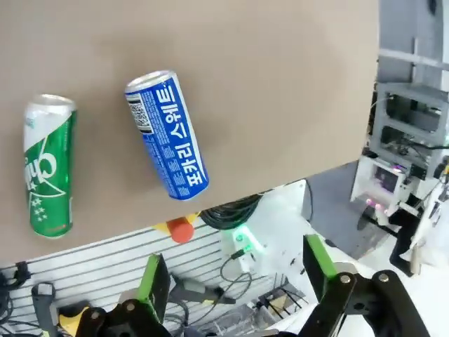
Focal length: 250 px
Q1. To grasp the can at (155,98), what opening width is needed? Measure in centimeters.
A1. 4.9cm

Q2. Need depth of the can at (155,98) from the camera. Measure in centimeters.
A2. 21.3cm

